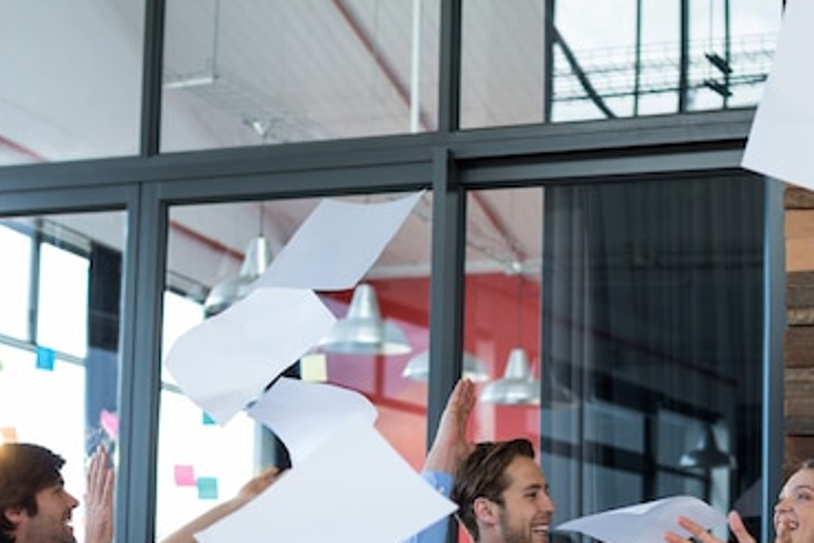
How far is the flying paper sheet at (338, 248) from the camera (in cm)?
220.3
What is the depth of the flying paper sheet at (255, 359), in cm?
220.1
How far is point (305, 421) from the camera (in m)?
2.19
